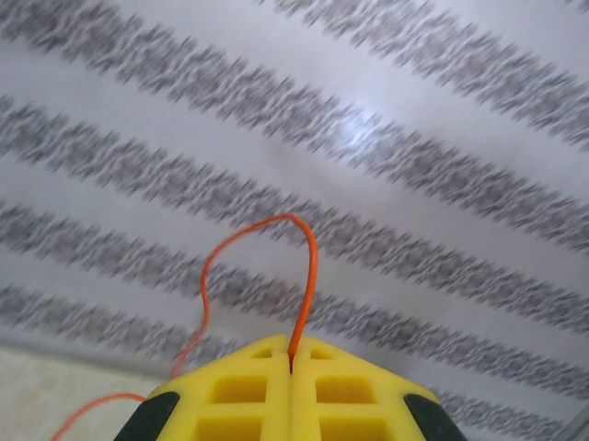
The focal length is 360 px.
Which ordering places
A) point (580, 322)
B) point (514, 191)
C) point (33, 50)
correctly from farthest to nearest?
point (580, 322) > point (514, 191) > point (33, 50)

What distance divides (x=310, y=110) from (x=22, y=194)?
1.262 ft

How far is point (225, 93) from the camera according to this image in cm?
43.2

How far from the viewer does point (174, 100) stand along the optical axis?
43.0cm

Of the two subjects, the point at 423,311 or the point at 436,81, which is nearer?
the point at 436,81

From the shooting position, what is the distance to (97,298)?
0.54 m

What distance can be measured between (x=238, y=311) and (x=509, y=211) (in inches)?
17.02

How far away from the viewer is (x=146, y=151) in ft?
1.48

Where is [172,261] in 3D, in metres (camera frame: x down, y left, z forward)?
(0.054, 0.166, 0.519)

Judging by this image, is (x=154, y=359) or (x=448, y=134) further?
(x=154, y=359)

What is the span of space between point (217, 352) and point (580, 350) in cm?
65.1

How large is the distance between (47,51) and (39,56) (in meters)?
0.01

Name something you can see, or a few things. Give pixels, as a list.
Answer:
- thin orange wire (312,266)

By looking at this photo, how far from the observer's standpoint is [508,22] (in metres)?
0.42

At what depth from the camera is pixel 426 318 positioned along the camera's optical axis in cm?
59.7

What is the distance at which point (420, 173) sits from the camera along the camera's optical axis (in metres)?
0.49

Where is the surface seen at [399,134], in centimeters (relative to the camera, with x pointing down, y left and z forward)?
(-11.6, -14.5, 46.9)

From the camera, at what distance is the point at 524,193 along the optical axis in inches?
20.33
